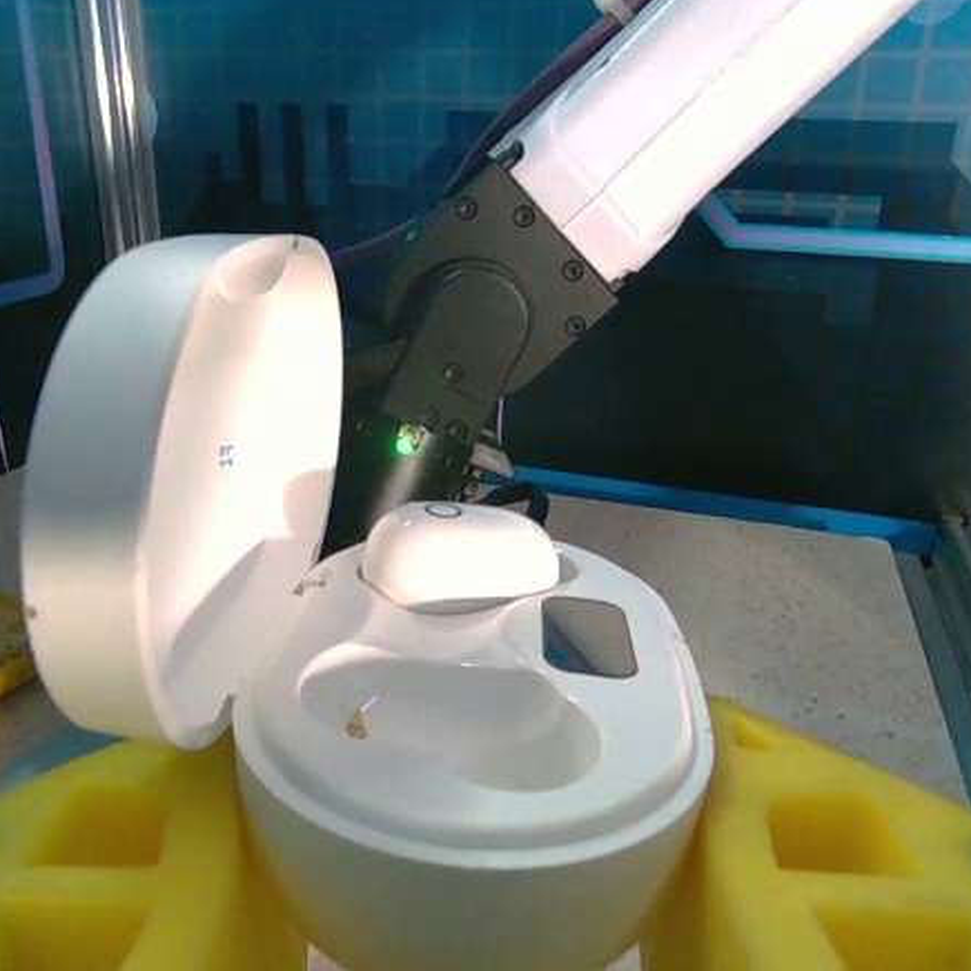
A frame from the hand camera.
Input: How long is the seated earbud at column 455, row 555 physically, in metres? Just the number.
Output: 0.020
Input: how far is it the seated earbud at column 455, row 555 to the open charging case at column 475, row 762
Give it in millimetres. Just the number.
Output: 22
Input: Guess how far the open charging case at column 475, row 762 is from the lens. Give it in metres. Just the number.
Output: 0.070
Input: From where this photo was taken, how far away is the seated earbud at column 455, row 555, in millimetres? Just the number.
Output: 87
